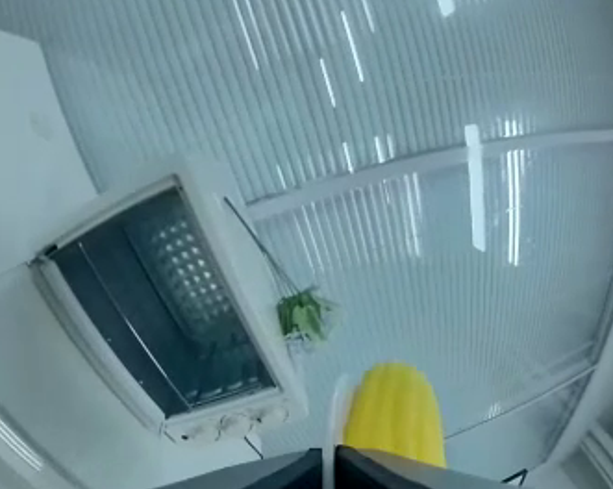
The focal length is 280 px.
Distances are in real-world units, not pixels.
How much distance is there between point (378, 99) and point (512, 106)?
1.125 ft

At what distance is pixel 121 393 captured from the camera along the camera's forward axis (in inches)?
14.57

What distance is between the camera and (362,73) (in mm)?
539

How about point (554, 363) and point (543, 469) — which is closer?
point (554, 363)

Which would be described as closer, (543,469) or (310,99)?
(310,99)

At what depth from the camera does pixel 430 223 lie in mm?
646

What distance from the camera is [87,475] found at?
0.237 meters

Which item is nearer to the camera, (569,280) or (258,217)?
(258,217)

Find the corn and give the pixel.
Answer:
[391,412]

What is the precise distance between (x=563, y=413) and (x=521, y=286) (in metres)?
1.230

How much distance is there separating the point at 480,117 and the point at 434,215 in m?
0.257

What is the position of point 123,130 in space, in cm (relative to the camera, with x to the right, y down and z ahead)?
(-37.0, -24.7, 52.5)

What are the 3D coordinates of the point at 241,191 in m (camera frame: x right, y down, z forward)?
(-0.133, -0.111, 0.584)

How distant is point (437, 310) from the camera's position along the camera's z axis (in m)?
0.725

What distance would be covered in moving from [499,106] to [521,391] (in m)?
1.121

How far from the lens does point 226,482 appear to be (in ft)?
0.198

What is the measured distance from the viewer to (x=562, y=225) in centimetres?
68.1

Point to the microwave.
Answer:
[160, 304]

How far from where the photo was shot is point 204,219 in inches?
12.66
